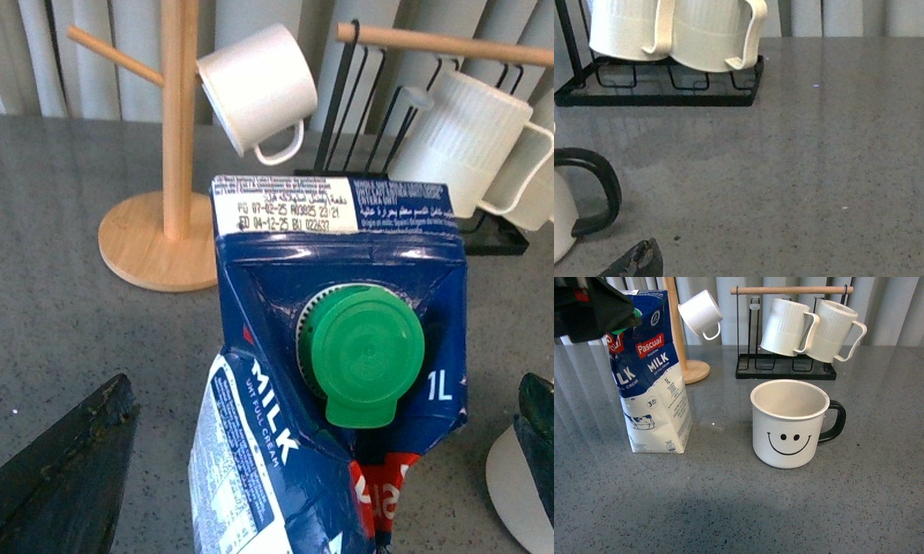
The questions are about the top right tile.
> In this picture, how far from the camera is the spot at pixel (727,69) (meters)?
0.479
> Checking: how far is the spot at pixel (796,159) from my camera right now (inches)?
16.3
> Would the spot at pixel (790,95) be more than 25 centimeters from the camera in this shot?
yes
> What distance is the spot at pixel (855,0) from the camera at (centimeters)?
68.3
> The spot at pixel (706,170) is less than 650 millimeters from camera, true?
yes
